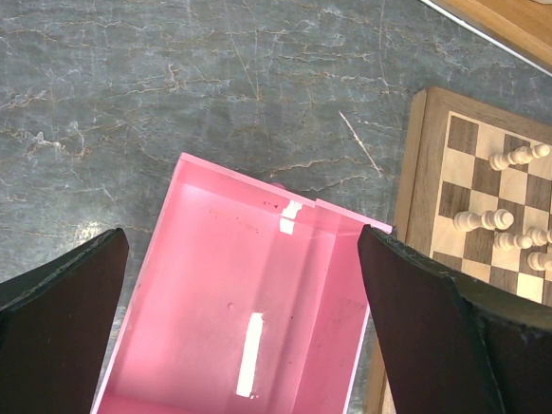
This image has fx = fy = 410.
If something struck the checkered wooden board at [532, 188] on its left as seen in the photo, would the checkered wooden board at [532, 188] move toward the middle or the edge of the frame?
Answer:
the edge
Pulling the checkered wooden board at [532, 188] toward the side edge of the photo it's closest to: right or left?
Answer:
right
